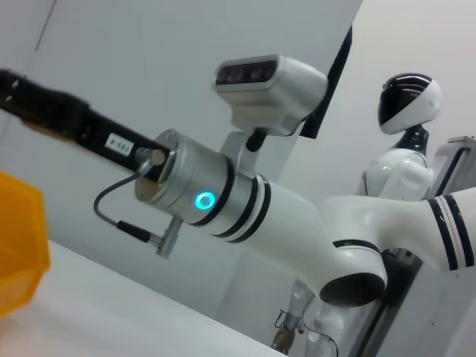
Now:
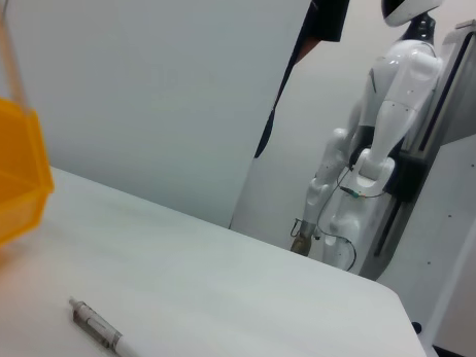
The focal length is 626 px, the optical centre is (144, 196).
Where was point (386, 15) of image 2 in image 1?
[382, 123]
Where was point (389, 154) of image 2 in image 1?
[377, 256]
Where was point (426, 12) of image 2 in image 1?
[420, 124]
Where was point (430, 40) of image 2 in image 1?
[422, 151]
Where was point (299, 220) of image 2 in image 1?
[284, 312]
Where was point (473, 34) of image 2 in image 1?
[464, 149]
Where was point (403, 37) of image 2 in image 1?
[397, 145]
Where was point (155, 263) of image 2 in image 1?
[139, 350]
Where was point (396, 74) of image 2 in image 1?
[387, 180]
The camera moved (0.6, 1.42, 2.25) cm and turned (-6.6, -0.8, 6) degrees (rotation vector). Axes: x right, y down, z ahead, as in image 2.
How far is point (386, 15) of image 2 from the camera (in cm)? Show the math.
In image 1: (382, 123)
Lens distortion: small
Without the rotation = (382, 123) rotated by (6.6, 0.8, -6) degrees = (385, 22)
Parallax in y = 22 - 15 = 7 px, too small to triangulate
Depth ~ 197.5 cm
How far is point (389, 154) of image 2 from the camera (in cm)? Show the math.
In image 1: (377, 256)
Lens distortion: small
Without the rotation = (377, 256) rotated by (6.6, 0.8, -6) degrees = (388, 159)
Parallax in y = 159 - 154 = 5 px, too small to triangulate
Depth ~ 191.3 cm
